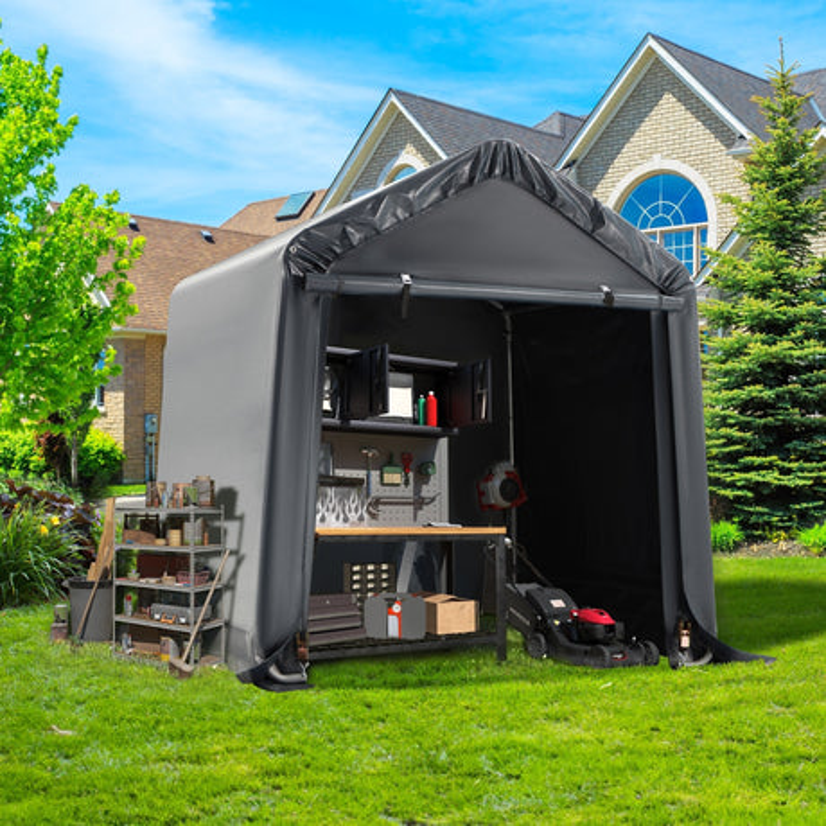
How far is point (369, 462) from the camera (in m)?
7.832
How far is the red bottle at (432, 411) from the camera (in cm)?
785.2
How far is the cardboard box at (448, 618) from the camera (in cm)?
699.6
